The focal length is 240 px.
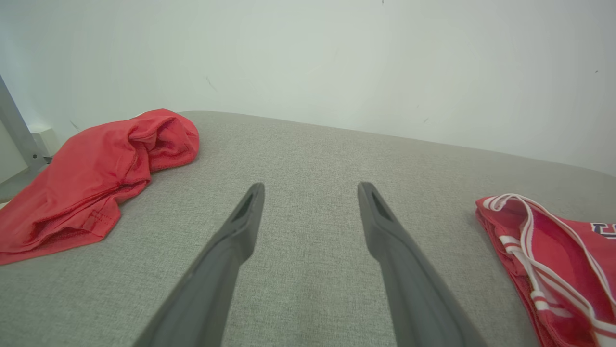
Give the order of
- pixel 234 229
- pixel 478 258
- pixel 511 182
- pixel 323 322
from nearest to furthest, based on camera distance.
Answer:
pixel 234 229, pixel 323 322, pixel 478 258, pixel 511 182

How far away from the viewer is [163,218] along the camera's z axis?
0.727 ft

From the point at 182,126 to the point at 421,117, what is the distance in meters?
0.57

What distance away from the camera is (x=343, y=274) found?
0.640 ft

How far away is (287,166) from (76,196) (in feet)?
0.72

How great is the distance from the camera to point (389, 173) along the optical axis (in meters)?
0.32

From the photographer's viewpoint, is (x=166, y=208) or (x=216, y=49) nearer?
(x=166, y=208)

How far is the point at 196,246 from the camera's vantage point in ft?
0.66

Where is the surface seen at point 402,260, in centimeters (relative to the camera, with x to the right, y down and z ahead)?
(2.8, 2.3, 6.9)

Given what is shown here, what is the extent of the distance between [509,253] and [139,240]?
0.34 meters

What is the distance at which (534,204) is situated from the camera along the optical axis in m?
0.22

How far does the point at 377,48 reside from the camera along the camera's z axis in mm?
527

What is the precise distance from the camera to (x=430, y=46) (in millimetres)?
516

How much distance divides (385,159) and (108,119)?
0.79m

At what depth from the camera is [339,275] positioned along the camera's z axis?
0.19 meters

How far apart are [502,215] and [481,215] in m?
0.03

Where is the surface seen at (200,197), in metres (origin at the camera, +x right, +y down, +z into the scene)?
(-0.115, 0.015, 0.247)

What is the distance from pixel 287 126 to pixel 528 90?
0.61 m

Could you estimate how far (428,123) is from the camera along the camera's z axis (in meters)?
0.61

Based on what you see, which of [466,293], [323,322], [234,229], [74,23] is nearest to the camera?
[234,229]

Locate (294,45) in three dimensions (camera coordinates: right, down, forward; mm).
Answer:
(-31, -323, 536)

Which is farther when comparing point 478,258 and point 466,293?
point 478,258

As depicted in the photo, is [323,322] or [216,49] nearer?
[323,322]
